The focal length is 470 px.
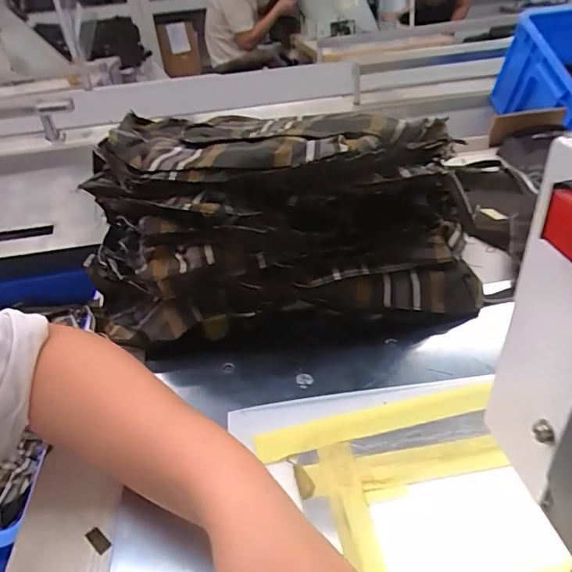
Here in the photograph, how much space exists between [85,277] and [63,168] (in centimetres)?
41.1

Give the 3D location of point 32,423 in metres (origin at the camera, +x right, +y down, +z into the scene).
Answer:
(-0.172, 0.093, 0.321)

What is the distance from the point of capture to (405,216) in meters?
0.432

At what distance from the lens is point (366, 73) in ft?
3.776

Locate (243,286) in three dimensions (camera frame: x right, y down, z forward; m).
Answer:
(-0.039, 0.000, 0.438)

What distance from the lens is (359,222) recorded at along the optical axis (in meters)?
0.405

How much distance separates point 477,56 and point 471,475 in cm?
114.8

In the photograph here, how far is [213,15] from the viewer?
2.502 m

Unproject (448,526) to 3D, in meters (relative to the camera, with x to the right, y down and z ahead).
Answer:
(0.100, 0.148, 0.292)

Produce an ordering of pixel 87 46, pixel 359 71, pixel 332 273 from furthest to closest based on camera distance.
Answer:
pixel 87 46 > pixel 359 71 > pixel 332 273

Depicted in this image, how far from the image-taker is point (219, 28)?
2.466m

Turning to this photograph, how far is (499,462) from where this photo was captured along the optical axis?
321 mm

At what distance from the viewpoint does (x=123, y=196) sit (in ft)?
1.464

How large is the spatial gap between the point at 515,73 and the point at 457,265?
2.464 ft

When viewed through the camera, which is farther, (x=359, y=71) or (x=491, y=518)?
(x=359, y=71)

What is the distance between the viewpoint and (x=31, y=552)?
306 mm

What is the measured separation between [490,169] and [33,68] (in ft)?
6.087

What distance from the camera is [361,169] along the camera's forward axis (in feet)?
1.265

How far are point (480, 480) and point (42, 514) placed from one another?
0.978 ft

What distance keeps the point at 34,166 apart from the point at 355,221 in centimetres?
96.7

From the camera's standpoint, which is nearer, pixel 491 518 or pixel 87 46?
pixel 491 518

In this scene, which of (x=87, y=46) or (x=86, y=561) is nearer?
(x=86, y=561)

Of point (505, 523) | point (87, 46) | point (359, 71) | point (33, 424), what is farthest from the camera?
point (87, 46)
